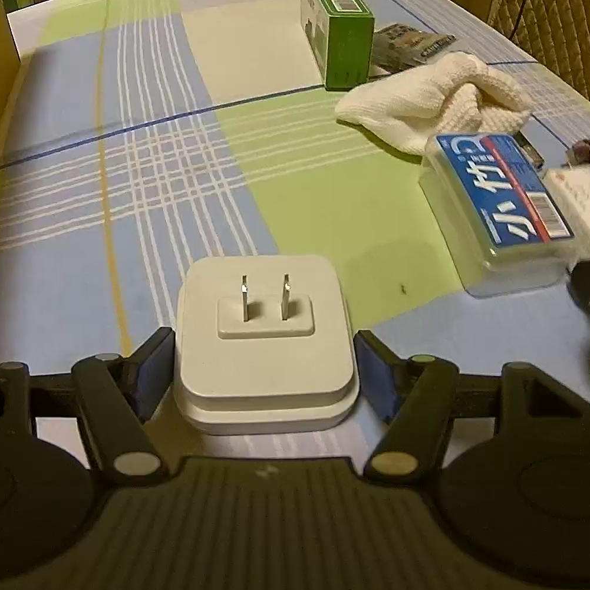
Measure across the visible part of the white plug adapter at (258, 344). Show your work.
Actual size: about 5.6 cm
Edges: (176, 346), (352, 342)
Size in pixels = sqrt((352 - 176)^2 + (346 - 342)^2) = 176 px
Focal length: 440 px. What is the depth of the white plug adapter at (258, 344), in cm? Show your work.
Depth = focal length * actual size / size in pixels = 440 * 5.6 / 176 = 14.0 cm
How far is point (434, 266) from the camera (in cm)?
19.5
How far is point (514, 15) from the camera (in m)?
0.71
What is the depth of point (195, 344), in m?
0.13
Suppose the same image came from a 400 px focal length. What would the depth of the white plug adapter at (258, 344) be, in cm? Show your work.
Depth = focal length * actual size / size in pixels = 400 * 5.6 / 176 = 12.7 cm
